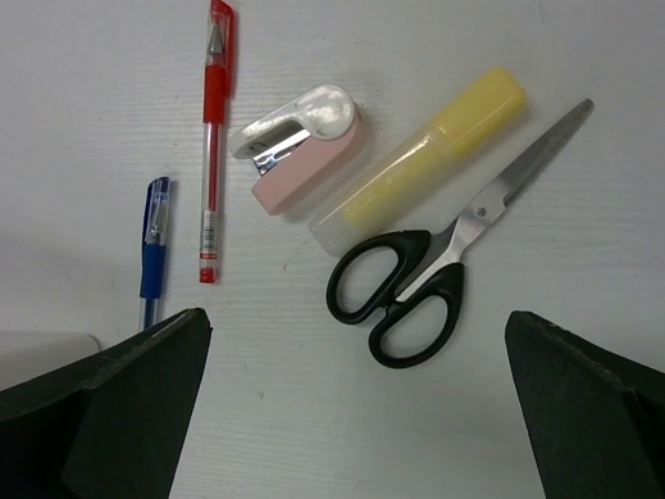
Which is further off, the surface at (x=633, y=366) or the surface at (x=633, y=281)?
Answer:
surface at (x=633, y=281)
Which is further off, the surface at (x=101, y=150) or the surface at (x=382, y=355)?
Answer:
surface at (x=101, y=150)
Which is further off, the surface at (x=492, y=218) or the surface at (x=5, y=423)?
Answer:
surface at (x=492, y=218)
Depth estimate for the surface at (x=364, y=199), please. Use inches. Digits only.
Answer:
9.4
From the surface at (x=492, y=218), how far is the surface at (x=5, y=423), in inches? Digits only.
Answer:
8.2
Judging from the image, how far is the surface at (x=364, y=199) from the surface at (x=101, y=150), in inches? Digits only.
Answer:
6.1
